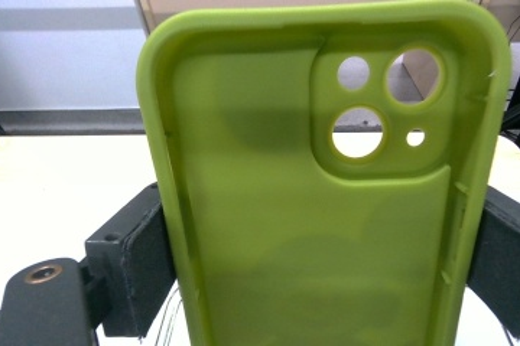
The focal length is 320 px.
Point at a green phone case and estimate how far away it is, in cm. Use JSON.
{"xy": [321, 216], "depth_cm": 8.1}
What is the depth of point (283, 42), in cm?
6.8
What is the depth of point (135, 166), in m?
0.276
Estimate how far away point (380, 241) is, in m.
0.083
